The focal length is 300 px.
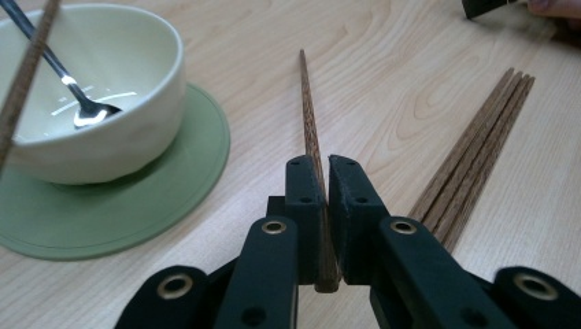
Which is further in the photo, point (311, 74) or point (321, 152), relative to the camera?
point (311, 74)

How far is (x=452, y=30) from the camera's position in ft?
1.088

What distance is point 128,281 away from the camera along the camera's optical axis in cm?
15.8

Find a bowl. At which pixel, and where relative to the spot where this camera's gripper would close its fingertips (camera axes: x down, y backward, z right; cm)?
[129, 76], offset (-7.1, -9.9, -12.6)

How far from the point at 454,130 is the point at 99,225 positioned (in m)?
0.258

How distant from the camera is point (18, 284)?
15.4cm

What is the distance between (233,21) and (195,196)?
0.223 m

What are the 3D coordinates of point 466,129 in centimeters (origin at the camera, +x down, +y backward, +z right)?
(-2.8, -23.7, 14.1)

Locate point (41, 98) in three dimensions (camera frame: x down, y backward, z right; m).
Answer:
(-0.044, -0.194, -0.164)

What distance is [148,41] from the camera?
0.196 m

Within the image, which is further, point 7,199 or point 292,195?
point 7,199

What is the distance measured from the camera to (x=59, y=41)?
19.3 cm

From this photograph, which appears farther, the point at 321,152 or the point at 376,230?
the point at 321,152

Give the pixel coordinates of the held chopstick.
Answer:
(310, 124)

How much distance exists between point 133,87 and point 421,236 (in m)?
0.219

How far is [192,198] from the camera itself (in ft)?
0.611

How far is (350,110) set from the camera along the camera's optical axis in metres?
0.246

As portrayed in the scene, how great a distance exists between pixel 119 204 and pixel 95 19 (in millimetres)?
123

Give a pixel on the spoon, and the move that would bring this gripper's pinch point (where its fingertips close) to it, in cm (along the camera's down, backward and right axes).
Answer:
(65, 78), offset (-6.1, -7.1, -15.1)

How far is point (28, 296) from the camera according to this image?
5.95 inches
